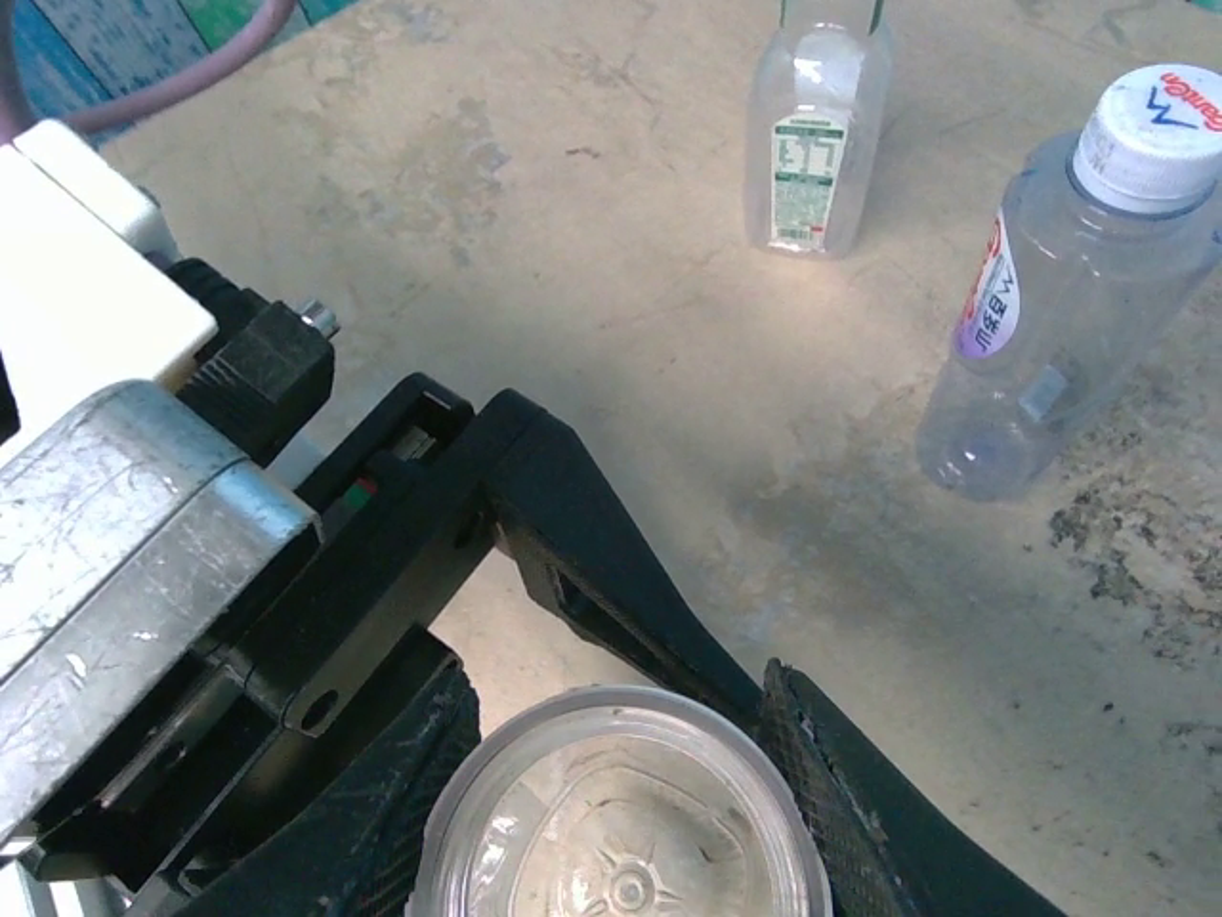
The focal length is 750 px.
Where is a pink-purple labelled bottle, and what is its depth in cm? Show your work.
Pixel: (1070, 287)
Endpoints: (998, 213), (1154, 339)
Size in the image = √((1154 - 998)² + (339 - 213)²) = 201 px
True size ≈ 5.8 cm
Distance from the camera = focal length × true size / size in the image = 750 × 5.8 / 201 = 21.6 cm
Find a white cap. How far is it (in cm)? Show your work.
Pixel: (1156, 128)
Endpoints: (1144, 67), (1144, 214)
Size in the image = 214 - 67 = 147 px
True size ≈ 3.5 cm
Distance from the camera = focal length × true size / size in the image = 750 × 3.5 / 147 = 17.9 cm
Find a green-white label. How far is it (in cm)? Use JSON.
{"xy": [818, 134], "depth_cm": 32.3}
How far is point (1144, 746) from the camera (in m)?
0.273
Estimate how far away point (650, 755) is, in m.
0.079
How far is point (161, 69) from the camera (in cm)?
56.7
